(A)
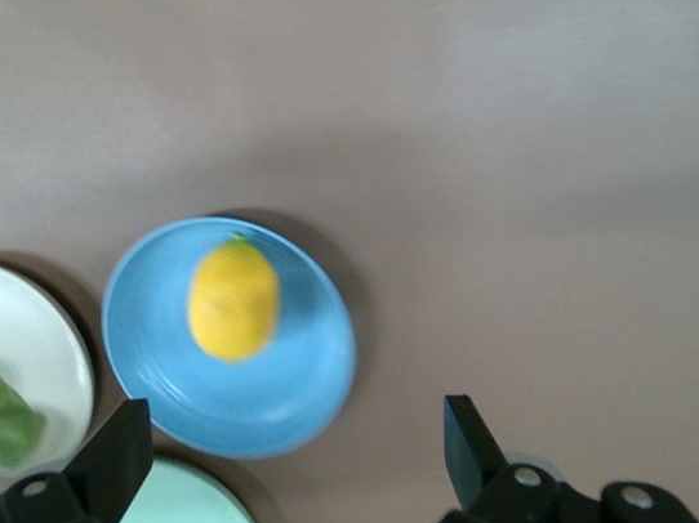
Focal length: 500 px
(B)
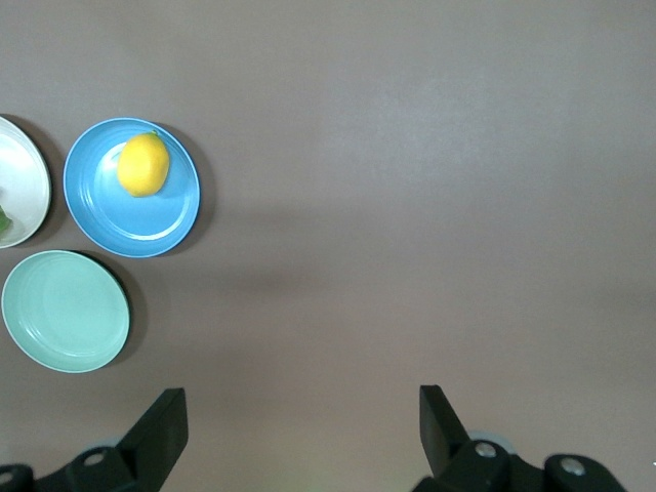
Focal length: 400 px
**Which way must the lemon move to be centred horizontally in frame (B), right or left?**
right

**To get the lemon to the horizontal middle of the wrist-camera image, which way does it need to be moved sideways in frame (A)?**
right

